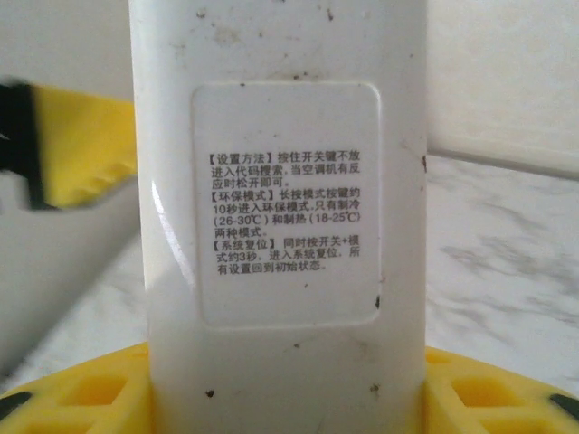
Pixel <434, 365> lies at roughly 3in from the camera.
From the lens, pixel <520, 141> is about 20in away.
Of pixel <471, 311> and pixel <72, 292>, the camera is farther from pixel <72, 292>.
